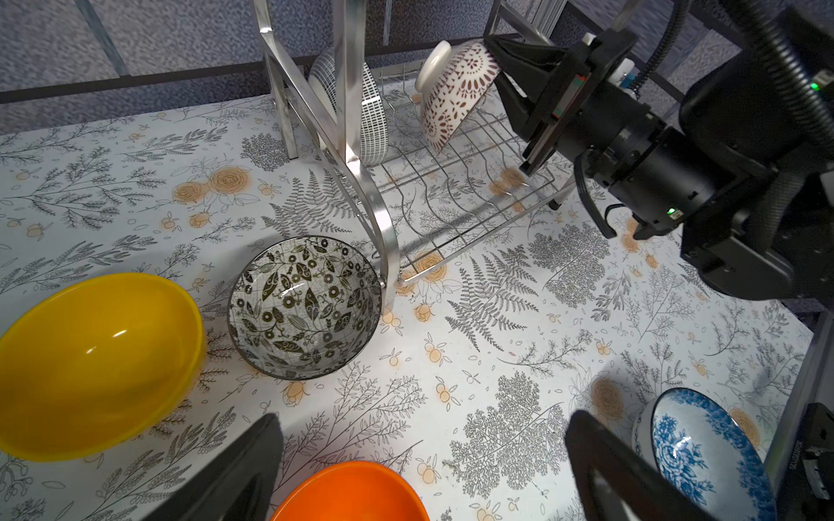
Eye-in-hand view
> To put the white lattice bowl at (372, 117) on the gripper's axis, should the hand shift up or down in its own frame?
You'd move up.
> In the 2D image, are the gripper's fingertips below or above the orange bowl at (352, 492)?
The gripper's fingertips appear above the orange bowl at (352, 492) in the 2D image.
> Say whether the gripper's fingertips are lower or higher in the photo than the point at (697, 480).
In the photo, the gripper's fingertips appear higher than the point at (697, 480).
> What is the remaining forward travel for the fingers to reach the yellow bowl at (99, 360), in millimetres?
Approximately 103 mm.
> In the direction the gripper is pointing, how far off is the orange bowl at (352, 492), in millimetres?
Roughly 54 mm.
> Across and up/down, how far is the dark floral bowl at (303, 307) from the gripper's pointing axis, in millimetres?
Shift 114 mm left and 80 mm down.
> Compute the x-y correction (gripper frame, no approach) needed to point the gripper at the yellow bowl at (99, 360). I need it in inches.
The in-plane displacement from the gripper axis to the yellow bowl at (99, 360) amounts to 9.6 in left and 3.0 in down.
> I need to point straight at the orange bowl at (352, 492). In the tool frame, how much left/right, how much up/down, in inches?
The gripper should go 1.9 in left and 5.7 in down.
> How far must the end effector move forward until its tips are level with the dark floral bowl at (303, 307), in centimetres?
17.1 cm.
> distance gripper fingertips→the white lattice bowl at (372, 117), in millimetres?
The gap is 255 mm.
